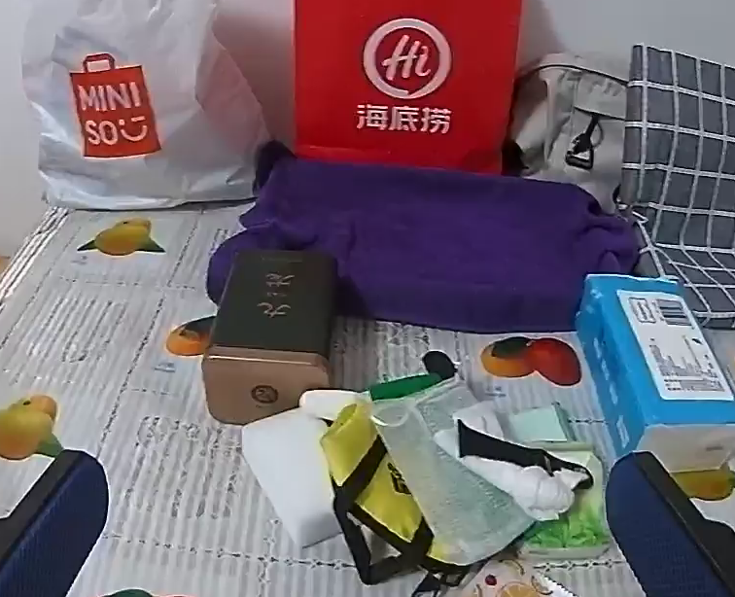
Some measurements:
[request] Which of the spot at pixel [272, 406] and the spot at pixel [209, 127] is at the front, depth-wise?
[reply] the spot at pixel [272, 406]
[request] I'm checking: the spot at pixel [233, 348] further than 28 cm from the camera? Return a boolean.
[reply] true
[request] How far away from the viewer does the spot at pixel [455, 447] sit? Measure in cm.
[reply] around 33.3 cm
[request] Tell me: the spot at pixel [560, 262] or the spot at pixel [599, 397], which is nearer the camera?
[reply] the spot at pixel [599, 397]
